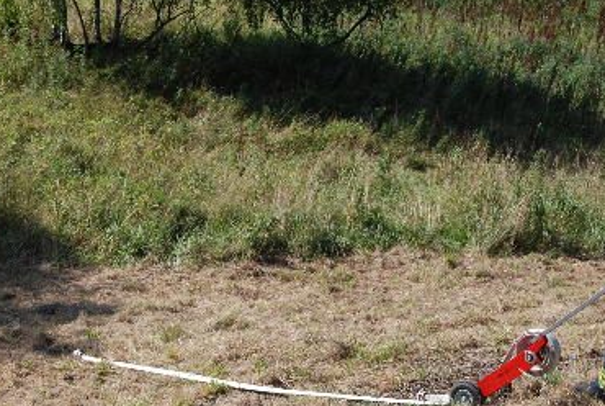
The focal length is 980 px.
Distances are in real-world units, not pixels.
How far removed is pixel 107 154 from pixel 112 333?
180 inches

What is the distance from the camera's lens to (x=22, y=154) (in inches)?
475

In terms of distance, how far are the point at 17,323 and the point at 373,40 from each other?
10886 mm

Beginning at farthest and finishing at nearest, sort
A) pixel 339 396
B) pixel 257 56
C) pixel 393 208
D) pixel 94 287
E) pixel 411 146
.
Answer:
1. pixel 257 56
2. pixel 411 146
3. pixel 393 208
4. pixel 94 287
5. pixel 339 396

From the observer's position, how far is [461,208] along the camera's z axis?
35.5 feet

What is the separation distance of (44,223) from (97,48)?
23.7 ft

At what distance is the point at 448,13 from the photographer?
66.8ft

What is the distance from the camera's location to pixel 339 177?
40.1ft

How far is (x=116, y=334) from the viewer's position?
26.3 feet

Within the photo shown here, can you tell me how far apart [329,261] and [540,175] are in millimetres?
3919

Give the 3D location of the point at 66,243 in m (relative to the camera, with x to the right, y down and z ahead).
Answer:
(-2.43, 0.41, 9.98)

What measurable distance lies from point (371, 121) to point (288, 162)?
2.32 meters

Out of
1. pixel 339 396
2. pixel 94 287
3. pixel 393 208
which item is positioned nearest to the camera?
pixel 339 396

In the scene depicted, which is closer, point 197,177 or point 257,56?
point 197,177

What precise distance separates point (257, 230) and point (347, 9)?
8.17m

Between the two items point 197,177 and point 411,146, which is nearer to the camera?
point 197,177

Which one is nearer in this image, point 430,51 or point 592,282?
point 592,282

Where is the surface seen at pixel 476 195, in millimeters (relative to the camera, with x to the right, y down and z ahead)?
(1929, -75, 11100)

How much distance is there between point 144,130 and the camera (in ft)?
44.7

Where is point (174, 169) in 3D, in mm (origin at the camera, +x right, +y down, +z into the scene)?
(-1573, -409, 12029)

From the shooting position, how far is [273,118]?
1454cm

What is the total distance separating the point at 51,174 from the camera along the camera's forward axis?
450 inches

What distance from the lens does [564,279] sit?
937cm
